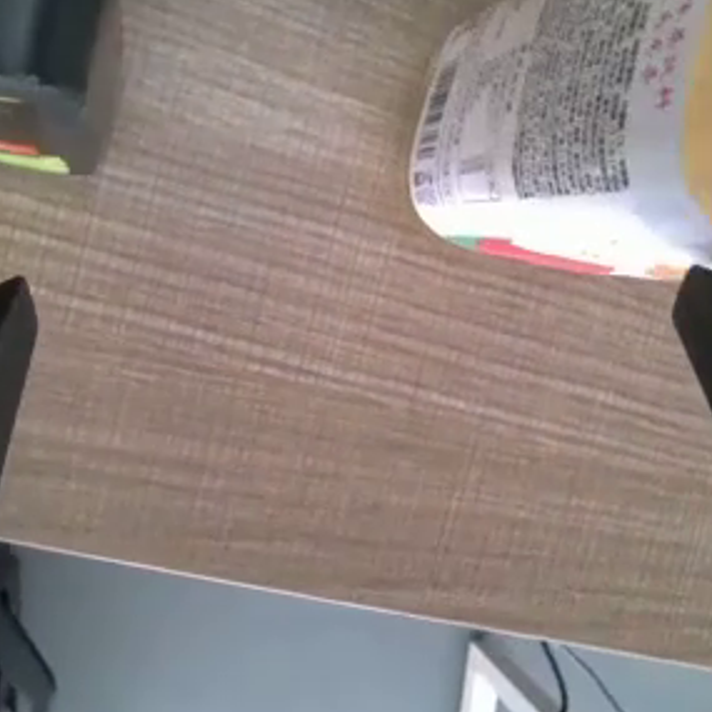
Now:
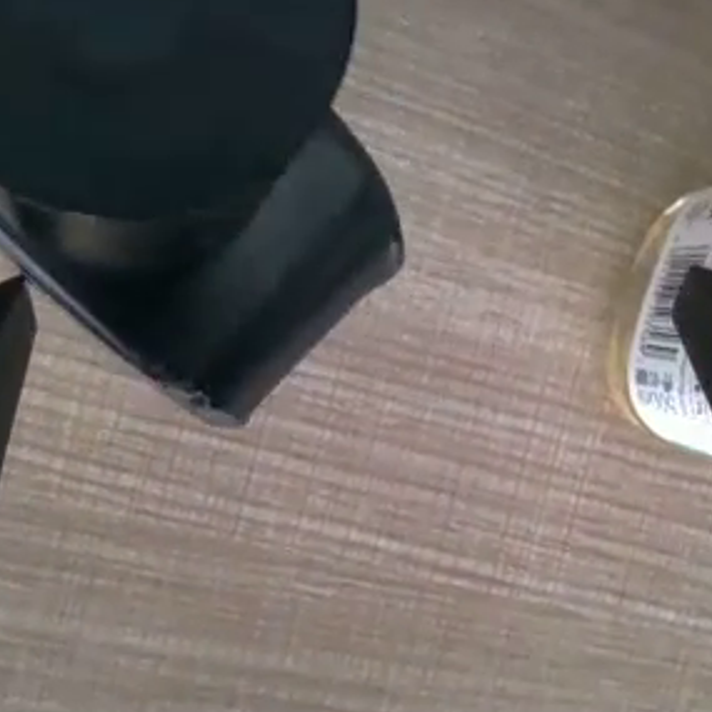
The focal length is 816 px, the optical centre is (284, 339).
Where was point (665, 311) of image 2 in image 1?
[433, 116]
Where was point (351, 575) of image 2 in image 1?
[171, 363]
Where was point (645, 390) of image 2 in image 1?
[419, 190]
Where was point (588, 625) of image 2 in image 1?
[387, 411]
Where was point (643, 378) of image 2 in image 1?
[417, 179]
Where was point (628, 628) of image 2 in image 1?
[423, 414]
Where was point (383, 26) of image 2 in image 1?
out of view
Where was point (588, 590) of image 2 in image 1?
[386, 380]
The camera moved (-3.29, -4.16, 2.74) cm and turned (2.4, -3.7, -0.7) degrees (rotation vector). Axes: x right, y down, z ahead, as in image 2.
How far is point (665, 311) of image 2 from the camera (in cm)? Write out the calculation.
In image 1: (433, 116)
Lens distortion: small
Corrected for the turn = (433, 116) rotated by (-2.4, 3.7, 0.7) degrees = (489, 152)
Disparity in x = 489 − 665 = -176 px
Pixels from centre = 489 − 284 = 205 px
Depth = (focal length × move right − pixels from centre × move ahead) ÷ disparity = (816 × (-3.29) − 205 × 2.74) ÷ (-176) = (-2684.64 − 561.7) ÷ (-176) = -3246.34 ÷ (-176) = 18.4 cm
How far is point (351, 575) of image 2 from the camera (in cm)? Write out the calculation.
In image 1: (171, 363)
Lens distortion: small
Corrected for the turn = (171, 363) rotated by (-2.4, 3.7, 0.7) degrees = (224, 396)
Disparity in y = 396 − 575 = -179 px
Pixels from centre = 396 − 339 = 57 px
Depth = (focal length × move down − pixels from centre × move ahead) ÷ disparity = (816 × (-4.16) − 57 × 2.74) ÷ (-179) = (-3394.56 − 156.18) ÷ (-179) = -3550.74 ÷ (-179) = 19.8 cm
